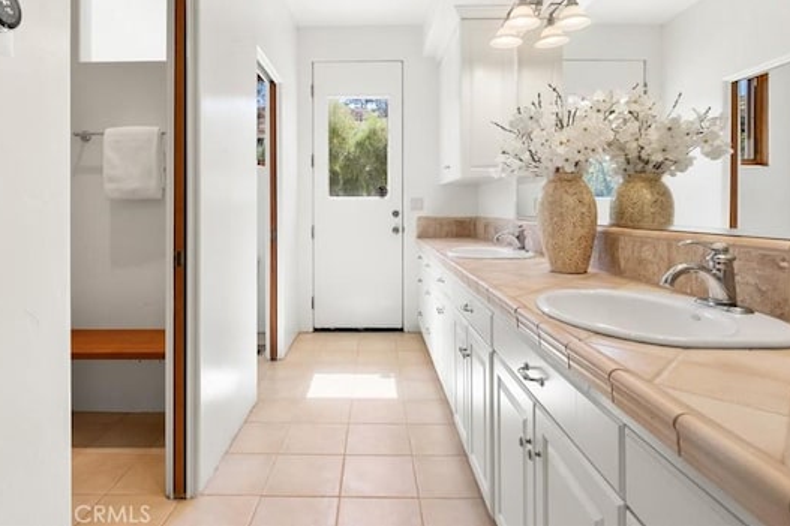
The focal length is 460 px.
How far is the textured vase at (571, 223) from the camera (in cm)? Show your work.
Edges: (568, 172), (568, 274)
Physical size ≈ 36.3 cm
Size in the image = 274 - 172 = 102 px
Depth = focal length * physical size / size in the image = 460 * 36.3 / 102 = 163.7 cm
